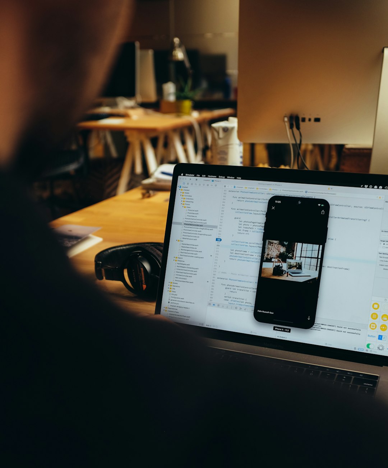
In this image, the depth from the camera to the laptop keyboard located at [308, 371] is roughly 0.9 meters.
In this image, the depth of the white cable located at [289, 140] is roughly 1.4 meters.
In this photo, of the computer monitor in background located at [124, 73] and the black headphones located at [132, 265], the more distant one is the computer monitor in background.
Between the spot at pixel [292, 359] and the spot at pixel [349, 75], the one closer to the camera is the spot at pixel [292, 359].
